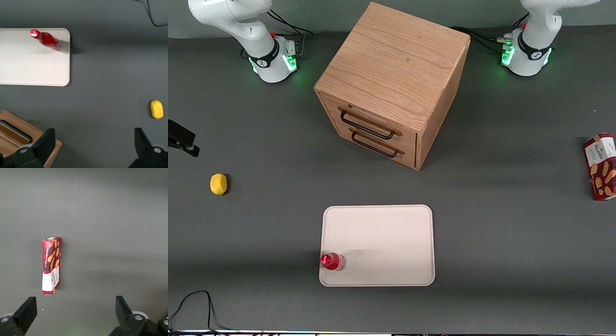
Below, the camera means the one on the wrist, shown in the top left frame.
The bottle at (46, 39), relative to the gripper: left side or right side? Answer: Left
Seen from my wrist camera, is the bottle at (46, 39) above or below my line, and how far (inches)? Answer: Up: 6.9 inches
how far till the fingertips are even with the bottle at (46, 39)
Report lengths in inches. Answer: 14.4 inches
